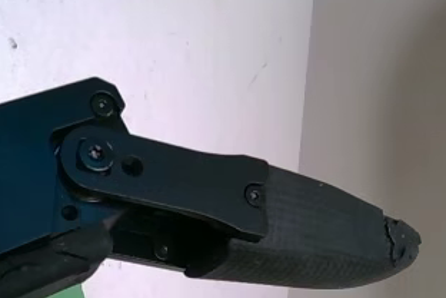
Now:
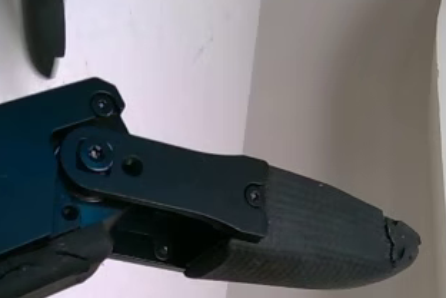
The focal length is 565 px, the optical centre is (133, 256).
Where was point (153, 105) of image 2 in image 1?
[208, 128]
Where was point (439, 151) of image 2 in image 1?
out of view
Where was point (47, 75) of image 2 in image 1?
hidden
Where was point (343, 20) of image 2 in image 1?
[396, 39]
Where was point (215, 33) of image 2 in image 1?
[268, 58]
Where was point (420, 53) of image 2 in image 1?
out of view
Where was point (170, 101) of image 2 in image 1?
[227, 128]
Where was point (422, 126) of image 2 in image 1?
out of view
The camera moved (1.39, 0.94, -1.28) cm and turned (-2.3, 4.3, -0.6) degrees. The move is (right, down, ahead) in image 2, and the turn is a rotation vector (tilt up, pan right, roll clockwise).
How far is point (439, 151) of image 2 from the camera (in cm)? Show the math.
Same point in image 1: out of view, so can't triangulate
Estimated depth ≈ 77.1 cm
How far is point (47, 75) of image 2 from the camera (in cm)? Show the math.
Same point in image 1: hidden, so can't triangulate
Estimated depth ≈ 33.3 cm
